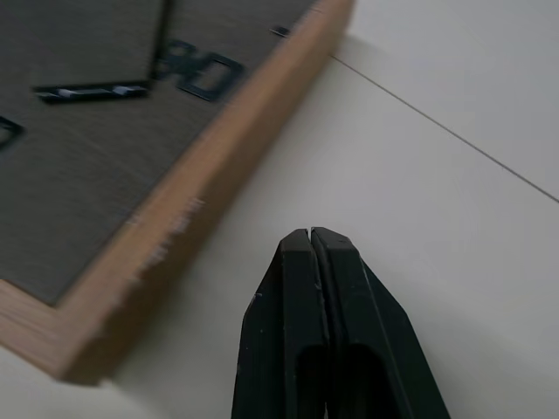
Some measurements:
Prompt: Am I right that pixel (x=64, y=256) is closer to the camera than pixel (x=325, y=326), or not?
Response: No

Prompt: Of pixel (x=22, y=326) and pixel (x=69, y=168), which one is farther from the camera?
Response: Looks like pixel (x=69, y=168).

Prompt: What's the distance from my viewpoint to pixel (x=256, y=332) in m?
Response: I'd estimate 0.061 m.

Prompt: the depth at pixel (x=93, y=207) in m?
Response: Close to 0.091 m.

